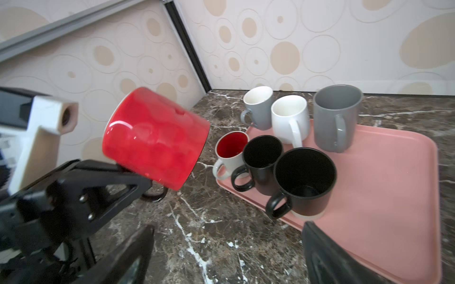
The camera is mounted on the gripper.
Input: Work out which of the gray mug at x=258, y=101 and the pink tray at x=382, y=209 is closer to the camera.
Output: the pink tray
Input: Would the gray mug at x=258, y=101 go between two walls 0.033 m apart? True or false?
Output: false
